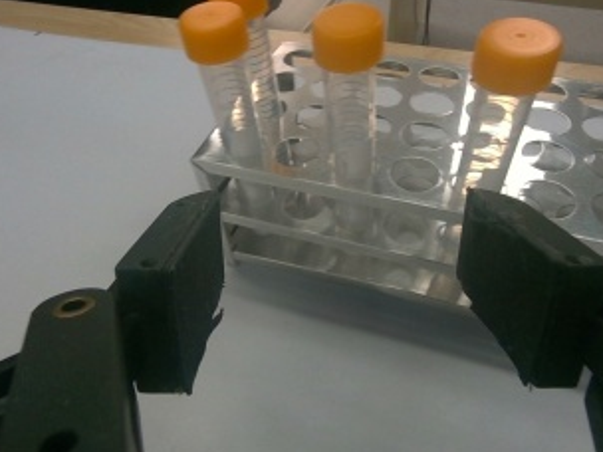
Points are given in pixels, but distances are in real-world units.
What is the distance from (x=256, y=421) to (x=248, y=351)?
3.1 centimetres

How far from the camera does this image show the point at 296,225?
0.185m

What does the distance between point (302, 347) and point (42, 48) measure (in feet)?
1.309

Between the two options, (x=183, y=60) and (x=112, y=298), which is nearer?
(x=112, y=298)

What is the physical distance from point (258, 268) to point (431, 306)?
8.8 centimetres

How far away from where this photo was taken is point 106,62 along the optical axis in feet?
1.269

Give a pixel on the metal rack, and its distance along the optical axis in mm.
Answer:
(586,145), 165 mm

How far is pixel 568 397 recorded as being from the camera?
6.74 inches

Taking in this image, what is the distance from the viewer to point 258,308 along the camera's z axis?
0.688ft

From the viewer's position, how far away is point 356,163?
153mm

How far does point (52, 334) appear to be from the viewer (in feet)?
0.208

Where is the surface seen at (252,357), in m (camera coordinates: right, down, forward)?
(-0.022, 0.059, 0.193)

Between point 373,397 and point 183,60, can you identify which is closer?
point 373,397

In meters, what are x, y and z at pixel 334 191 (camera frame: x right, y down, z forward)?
(0.012, -0.013, 0.161)

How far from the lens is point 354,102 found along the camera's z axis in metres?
0.133

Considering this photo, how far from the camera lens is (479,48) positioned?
11.2 cm

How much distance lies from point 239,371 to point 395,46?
35.3 centimetres

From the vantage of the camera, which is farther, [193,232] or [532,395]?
[532,395]
